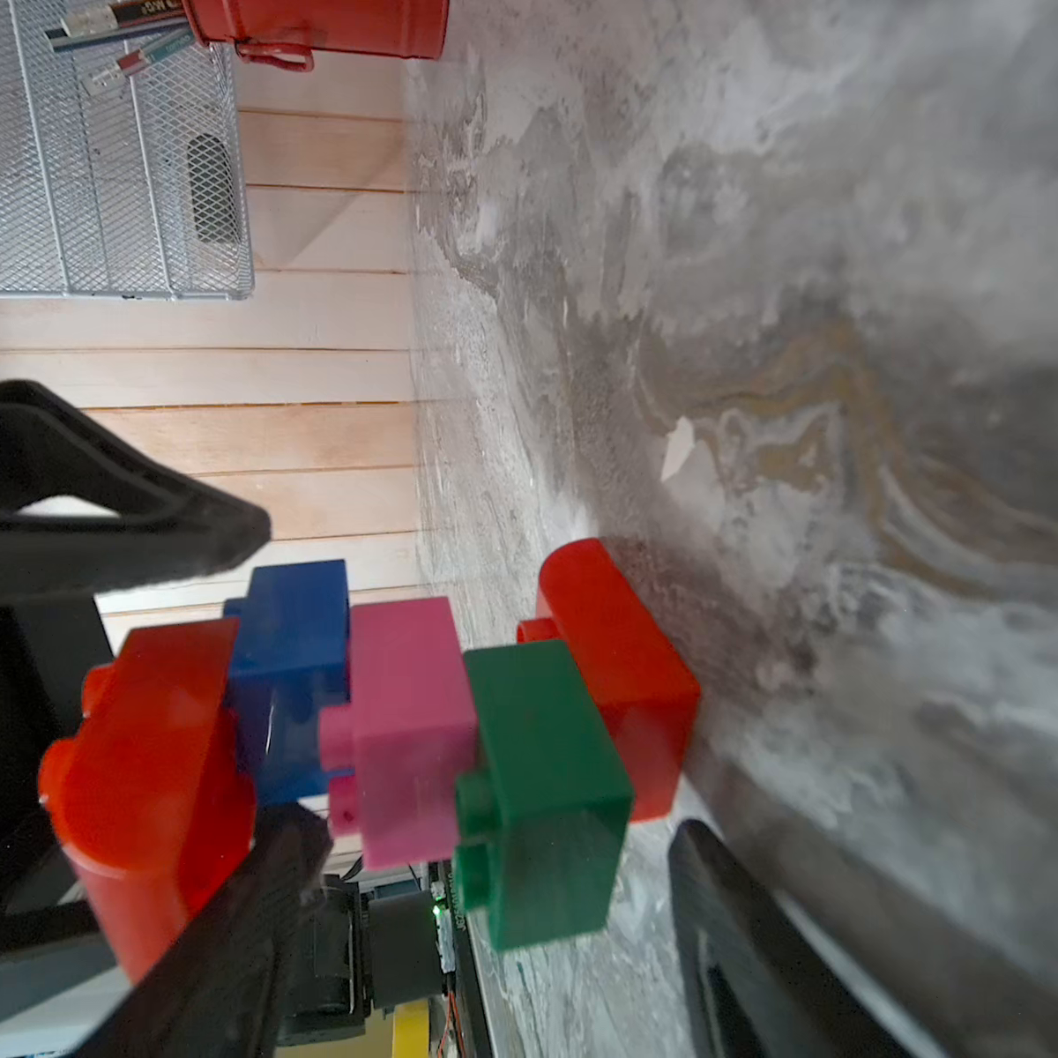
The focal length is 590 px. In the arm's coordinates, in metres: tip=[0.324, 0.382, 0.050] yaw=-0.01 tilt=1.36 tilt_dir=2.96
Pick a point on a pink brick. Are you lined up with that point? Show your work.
Pink brick: pixel (404, 729)
Going straight down, the gripper lands at: (702, 822)
Gap right in the picture: about -0.001 m
Gap up in the picture: about 0.023 m
Picture right, in the arm's axes = (cos(yaw), sin(yaw)) = (cos(-0.01), sin(-0.01)) = (1.000, -0.010)
Picture up, in the arm's axes = (-sin(yaw), cos(yaw)) = (0.010, 1.000)
Move = gap right * picture right + gap up * picture up = -0.001 * (1.000, -0.010) + 0.023 * (0.010, 1.000) = (-0.001, 0.023) m
Goal = tip + move = (0.324, 0.382) + (-0.001, 0.023) = (0.323, 0.405) m
Length of the move = sqrt((-0.001)^2 + 0.023^2) = 0.023 m
Lined up (within 0.02 m)? 0.023 >= 0.02, so no
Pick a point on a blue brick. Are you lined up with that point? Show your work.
Blue brick: pixel (286, 677)
Going straight down, the gripper lands at: (702, 822)
Gap right in the picture: about -0.015 m
Gap up in the picture: about 0.026 m
Picture right, in the arm's axes = (cos(yaw), sin(yaw)) = (cos(-0.01), sin(-0.01)) = (1.000, -0.010)
Picture up, in the arm's axes = (-sin(yaw), cos(yaw)) = (0.010, 1.000)
Move = gap right * picture right + gap up * picture up = -0.015 * (1.000, -0.010) + 0.026 * (0.010, 1.000) = (-0.015, 0.026) m
Goal = tip + move = (0.324, 0.382) + (-0.015, 0.026) = (0.309, 0.408) m
Length of the move = sqrt((-0.015)^2 + 0.026^2) = 0.030 m
Lined up (within 0.02 m)? 0.030 >= 0.02, so no
